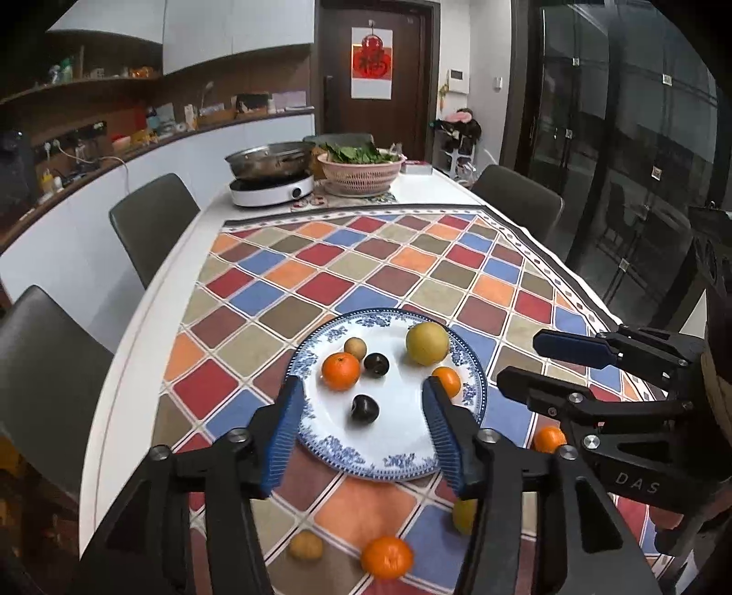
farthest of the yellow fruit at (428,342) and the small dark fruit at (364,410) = yellow fruit
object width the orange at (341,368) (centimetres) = 4
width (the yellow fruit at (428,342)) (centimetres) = 5
